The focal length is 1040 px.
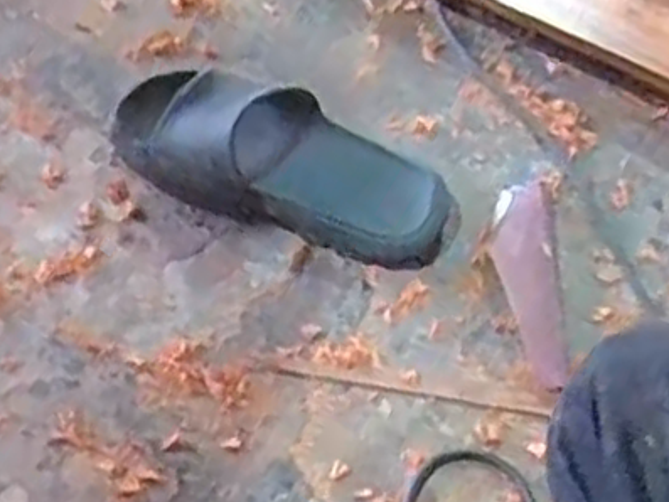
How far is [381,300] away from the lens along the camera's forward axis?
0.73m

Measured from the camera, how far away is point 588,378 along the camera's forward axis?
561 millimetres

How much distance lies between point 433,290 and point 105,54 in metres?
0.33

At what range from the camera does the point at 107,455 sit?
65.8cm

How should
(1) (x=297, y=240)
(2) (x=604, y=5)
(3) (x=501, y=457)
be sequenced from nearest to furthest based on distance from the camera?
(3) (x=501, y=457), (1) (x=297, y=240), (2) (x=604, y=5)

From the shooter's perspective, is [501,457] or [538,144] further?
[538,144]

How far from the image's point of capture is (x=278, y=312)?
0.72 metres

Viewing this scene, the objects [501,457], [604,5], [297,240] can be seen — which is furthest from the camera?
[604,5]

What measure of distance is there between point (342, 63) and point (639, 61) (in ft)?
0.77

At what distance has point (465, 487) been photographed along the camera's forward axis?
647 mm

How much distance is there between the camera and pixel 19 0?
870 millimetres

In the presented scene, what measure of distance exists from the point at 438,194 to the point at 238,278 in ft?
0.50

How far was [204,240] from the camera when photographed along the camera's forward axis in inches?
29.54

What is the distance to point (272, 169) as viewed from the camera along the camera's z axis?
28.48 inches

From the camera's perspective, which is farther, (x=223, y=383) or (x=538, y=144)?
(x=538, y=144)

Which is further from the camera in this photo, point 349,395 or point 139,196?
point 139,196

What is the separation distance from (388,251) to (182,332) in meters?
0.15

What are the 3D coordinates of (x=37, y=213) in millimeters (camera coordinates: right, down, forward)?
(-214, -27, 756)

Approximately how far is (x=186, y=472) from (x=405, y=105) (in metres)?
0.34

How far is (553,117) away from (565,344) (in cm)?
19.8

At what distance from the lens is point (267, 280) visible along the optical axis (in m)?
0.73

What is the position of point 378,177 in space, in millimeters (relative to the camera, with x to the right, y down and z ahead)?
(31, -52, 731)

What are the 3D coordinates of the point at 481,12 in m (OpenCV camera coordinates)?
(0.120, -0.195, 0.845)
